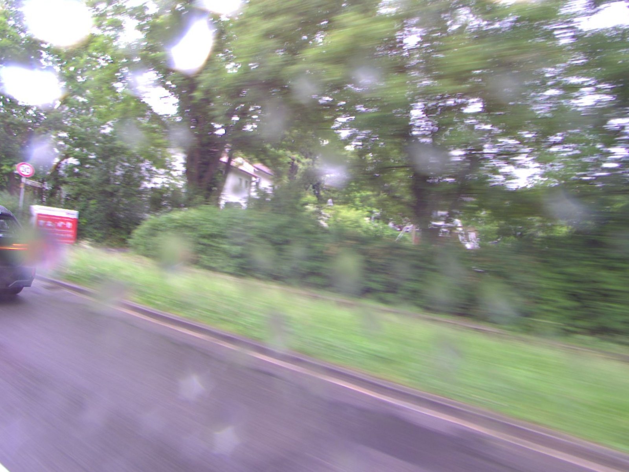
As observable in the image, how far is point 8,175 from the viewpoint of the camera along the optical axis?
1899 centimetres

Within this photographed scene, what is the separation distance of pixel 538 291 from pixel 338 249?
4.20 meters

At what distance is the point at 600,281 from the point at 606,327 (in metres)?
0.89

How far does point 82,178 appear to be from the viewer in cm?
1798

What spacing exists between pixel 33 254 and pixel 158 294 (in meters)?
1.95

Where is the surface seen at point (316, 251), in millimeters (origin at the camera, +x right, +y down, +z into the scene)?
(49, 391, 9830)

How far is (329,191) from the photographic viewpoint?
11.9 metres

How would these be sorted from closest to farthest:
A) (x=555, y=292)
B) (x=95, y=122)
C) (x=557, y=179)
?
(x=557, y=179), (x=555, y=292), (x=95, y=122)

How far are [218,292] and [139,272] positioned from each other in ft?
7.04

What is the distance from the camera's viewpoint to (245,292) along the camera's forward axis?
7071mm

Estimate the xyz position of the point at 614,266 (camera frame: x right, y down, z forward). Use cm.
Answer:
(566, 57, 750)

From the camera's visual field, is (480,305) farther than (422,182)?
No

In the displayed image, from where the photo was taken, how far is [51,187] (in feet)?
72.5

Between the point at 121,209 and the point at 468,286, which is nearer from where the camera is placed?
the point at 468,286

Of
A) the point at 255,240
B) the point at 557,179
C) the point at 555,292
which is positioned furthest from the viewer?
the point at 255,240

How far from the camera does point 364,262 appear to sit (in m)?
9.38

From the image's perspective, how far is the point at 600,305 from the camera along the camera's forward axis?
24.5ft

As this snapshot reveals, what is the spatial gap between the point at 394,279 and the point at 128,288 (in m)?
5.67

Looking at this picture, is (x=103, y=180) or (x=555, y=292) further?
(x=103, y=180)

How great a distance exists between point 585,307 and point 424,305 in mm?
3070

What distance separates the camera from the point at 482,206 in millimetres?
10433

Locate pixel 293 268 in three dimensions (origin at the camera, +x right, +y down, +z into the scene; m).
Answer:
(-0.56, 0.81, 10.19)

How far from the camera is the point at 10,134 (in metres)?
19.2
